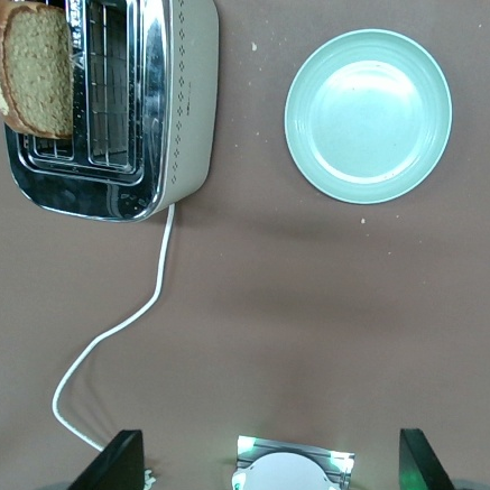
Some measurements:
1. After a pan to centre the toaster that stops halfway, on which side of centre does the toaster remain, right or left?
left
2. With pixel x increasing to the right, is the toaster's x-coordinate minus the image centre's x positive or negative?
negative
